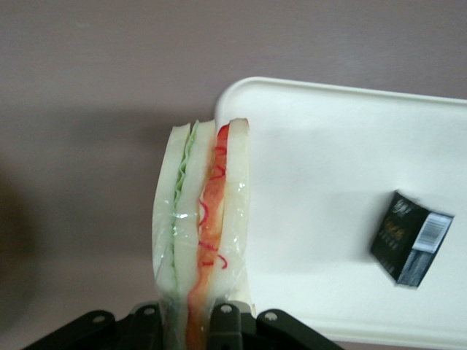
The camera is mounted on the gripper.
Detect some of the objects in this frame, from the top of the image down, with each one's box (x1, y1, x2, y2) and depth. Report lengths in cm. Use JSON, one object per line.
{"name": "white tray", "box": [215, 78, 467, 349], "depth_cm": 27.4}
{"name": "small black box", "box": [371, 191, 454, 287], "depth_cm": 24.7}

